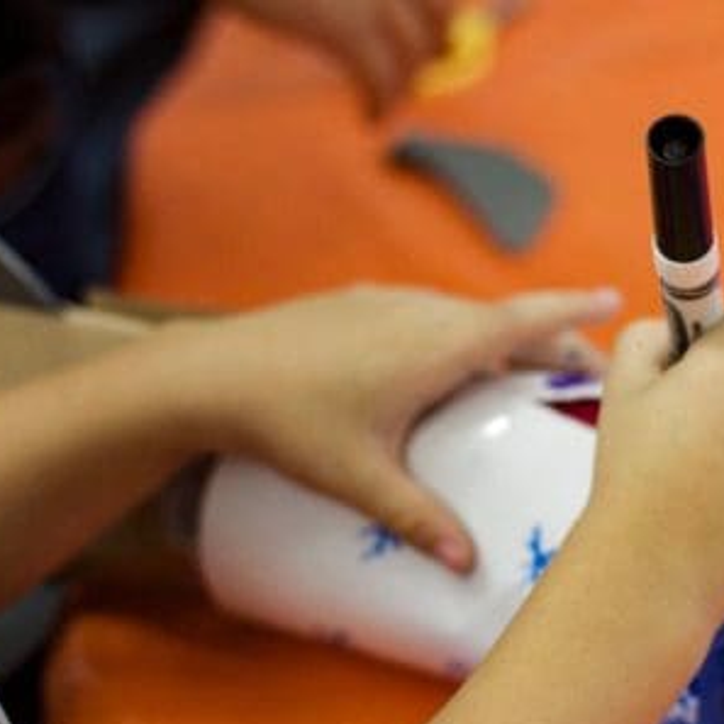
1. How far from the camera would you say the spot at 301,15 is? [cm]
About 120.9 cm.
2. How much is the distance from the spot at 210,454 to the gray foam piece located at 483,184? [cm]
About 30.0 cm.
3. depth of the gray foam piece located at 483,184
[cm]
About 118.2 cm.
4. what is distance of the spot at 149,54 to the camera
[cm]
About 130.8 cm.
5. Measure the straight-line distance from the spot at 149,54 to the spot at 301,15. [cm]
About 12.5 cm.
